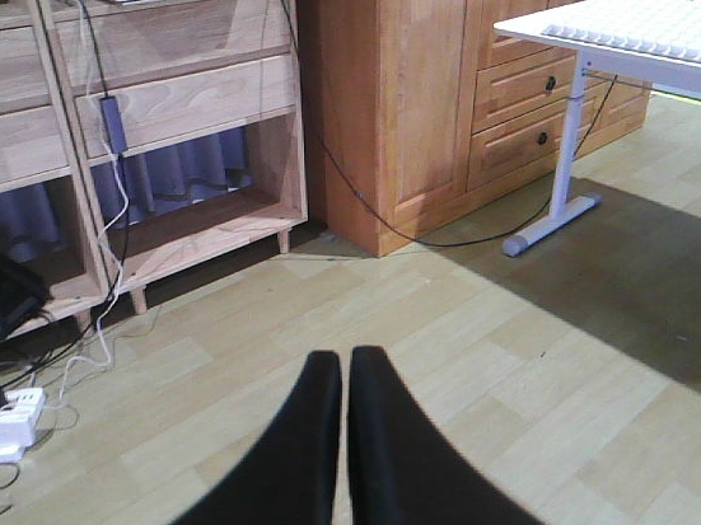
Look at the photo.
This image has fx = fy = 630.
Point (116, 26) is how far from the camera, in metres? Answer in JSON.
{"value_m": 1.26}

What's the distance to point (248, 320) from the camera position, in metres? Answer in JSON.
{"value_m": 1.61}

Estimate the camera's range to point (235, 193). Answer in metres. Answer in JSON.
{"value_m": 1.95}

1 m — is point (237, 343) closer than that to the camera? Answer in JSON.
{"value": false}

